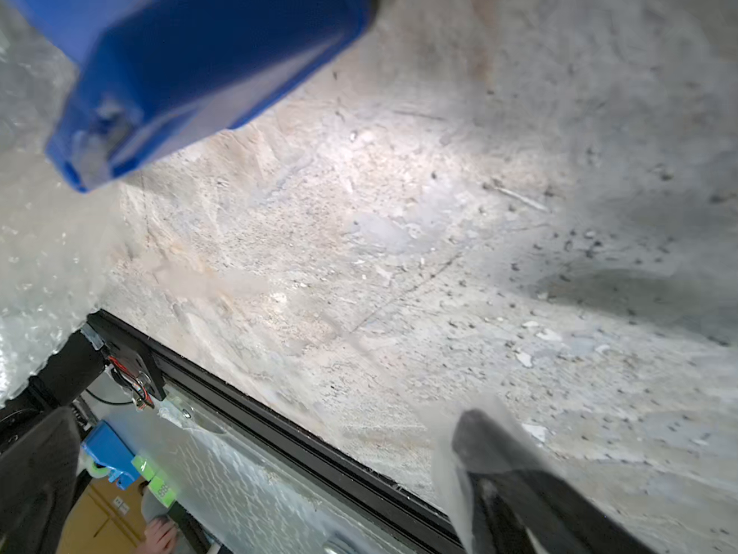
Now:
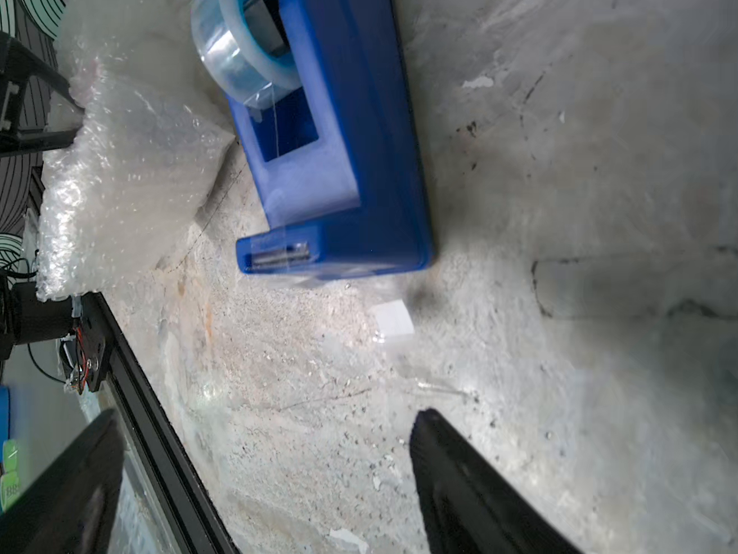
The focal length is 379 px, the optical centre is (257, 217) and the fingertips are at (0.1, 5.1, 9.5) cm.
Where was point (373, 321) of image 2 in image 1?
[418, 161]
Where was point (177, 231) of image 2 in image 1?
[111, 210]
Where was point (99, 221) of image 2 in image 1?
out of view
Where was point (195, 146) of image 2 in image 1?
[29, 88]
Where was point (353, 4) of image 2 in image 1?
out of view
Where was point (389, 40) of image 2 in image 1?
out of view
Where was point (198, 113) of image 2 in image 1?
out of view
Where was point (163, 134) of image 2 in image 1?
out of view
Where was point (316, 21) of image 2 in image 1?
out of view
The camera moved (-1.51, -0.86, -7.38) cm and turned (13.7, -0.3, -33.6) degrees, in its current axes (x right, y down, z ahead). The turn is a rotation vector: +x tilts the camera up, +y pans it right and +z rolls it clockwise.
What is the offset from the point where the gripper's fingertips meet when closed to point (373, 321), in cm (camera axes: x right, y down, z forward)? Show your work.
Match in image 1: (418, 161)
Lens distortion: small
Corrected for the turn = (418, 161) rotated by (-13.7, 0.3, 33.6) degrees = (402, 349)
Parallax in x = 402 - 373 = 29 px
Pixels from centre = 402 - 257 = 145 px
Depth = (focal length * move right - pixels from centre * move ahead) / parallax = (379 * (-1.51) - 145 * (-7.38)) / 29 = (-572.29 - (-1070.1)) / 29 = 497.81 / 29 = 17.2 cm
Right of the camera: about 5.2 cm
Down from the camera: about 4.4 cm
From the fingertips = (right, down, depth) - fingertips = (5.2, 4.4, 17.2) - (0.1, 5.1, 9.5) = (5.1, -0.7, 7.7) cm
Between the fingers? no
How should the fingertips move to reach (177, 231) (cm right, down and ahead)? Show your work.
Match in image 1: (111, 210)
Lens distortion: small
Corrected for the turn = (111, 210) rotated by (-13.7, 0.3, 33.6) degrees = (116, 217)
Parallax in x = 116 - 177 = -61 px
Pixels from centre = 116 - 257 = -141 px
Depth = (focal length * move right - pixels from centre * move ahead) / parallax = (379 * (-1.51) - (-141) * (-7.38)) / (-61) = (-572.29 - 1040.58) / (-61) = -1612.87 / (-61) = 26.4 cm
Right of the camera = (x - centre x) * depth / focal length = (177 - 257) * 26.4 / 379 = -5.6 cm
Down from the camera = (y - centre y) * depth / focal length = (231 - 217) * 26.4 / 379 = 1.0 cm
From the fingertips = (right, down, depth) - fingertips = (-5.6, 1.0, 26.4) - (0.1, 5.1, 9.5) = (-5.7, -4.1, 16.9) cm
Between the fingers? no
